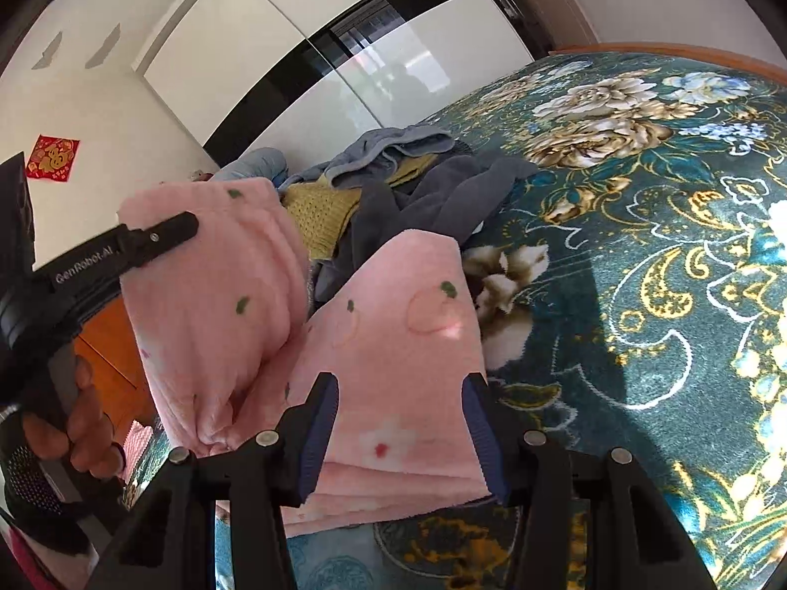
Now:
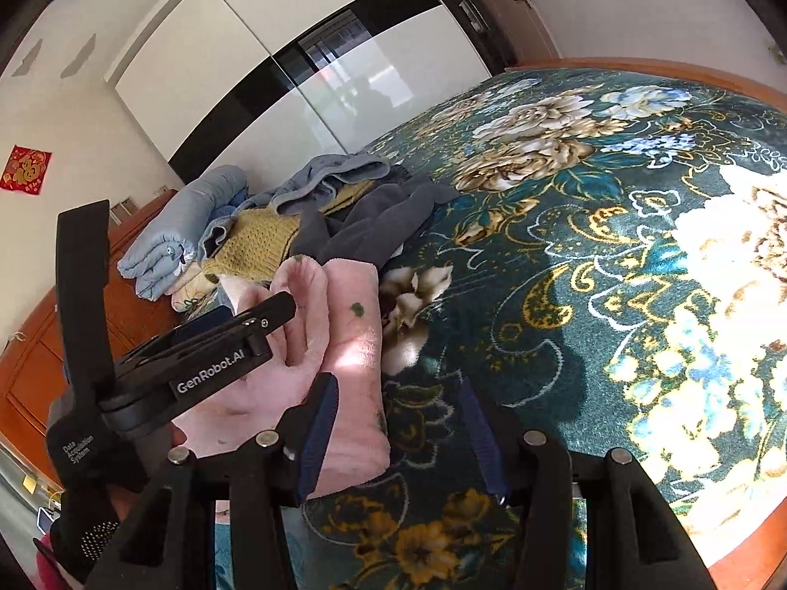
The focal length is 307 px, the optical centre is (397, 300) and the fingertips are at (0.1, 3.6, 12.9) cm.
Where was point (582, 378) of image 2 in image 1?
[711, 374]
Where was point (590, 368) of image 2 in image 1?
[718, 362]
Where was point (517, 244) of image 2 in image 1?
[620, 224]
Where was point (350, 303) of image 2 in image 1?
[440, 282]
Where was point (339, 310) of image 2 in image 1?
[428, 290]
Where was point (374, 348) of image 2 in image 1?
[472, 336]
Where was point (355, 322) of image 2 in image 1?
[448, 304]
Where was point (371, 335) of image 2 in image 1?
[467, 320]
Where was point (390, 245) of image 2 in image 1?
[470, 221]
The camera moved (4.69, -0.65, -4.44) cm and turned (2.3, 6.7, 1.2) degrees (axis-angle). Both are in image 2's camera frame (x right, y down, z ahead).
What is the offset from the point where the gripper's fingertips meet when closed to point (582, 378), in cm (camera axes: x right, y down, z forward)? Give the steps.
Same point in image 1: (711, 374)
Lens distortion: too large to triangulate
Depth ~ 15.5 cm
Right of the camera ~ 11.0 cm
Down from the camera ~ 4.6 cm
Offset = (right, down, depth) - fingertips = (11.0, 4.6, 15.5) - (0.1, 3.6, 12.9) = (10.9, 1.0, 2.6) cm
Between the fingers? no
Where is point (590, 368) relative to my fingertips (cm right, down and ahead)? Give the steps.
Same point in image 1: (718, 362)
Lens distortion: too large to triangulate
Depth ~ 15.5 cm
Right of the camera ~ 11.6 cm
Down from the camera ~ 4.0 cm
Offset = (right, down, depth) - fingertips = (11.6, 4.0, 15.5) - (0.1, 3.6, 12.9) = (11.5, 0.4, 2.6) cm
Between the fingers? no
